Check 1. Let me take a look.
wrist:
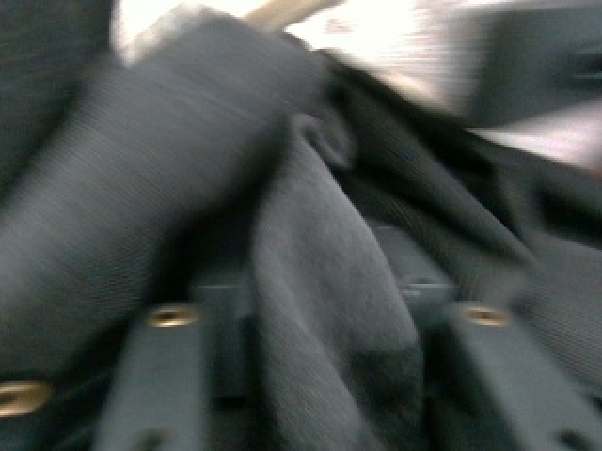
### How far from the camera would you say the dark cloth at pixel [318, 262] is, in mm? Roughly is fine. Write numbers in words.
Eighty-three millimetres.

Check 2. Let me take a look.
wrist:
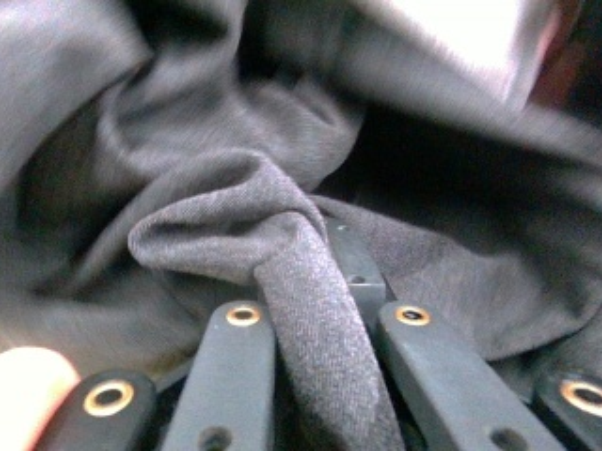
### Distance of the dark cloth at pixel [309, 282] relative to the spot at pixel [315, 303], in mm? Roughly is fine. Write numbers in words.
Five millimetres.

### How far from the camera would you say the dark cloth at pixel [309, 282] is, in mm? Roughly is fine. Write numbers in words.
Eighty millimetres.

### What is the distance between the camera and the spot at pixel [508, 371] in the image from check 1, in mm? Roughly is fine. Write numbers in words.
Sixty-seven millimetres.

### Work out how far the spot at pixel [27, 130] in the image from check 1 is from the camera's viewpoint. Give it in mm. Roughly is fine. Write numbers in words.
Seventy-nine millimetres.

